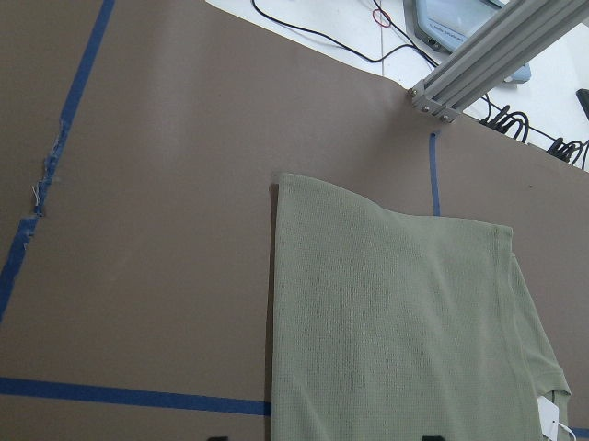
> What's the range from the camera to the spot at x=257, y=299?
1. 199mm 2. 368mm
2
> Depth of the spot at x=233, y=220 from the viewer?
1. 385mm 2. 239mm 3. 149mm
1
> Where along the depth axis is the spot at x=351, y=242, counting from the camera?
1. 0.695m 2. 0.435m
2
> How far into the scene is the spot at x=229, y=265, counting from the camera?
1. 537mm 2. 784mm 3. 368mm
3
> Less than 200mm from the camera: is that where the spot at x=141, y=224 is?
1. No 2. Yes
1
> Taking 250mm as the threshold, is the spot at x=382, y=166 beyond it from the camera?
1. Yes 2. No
1
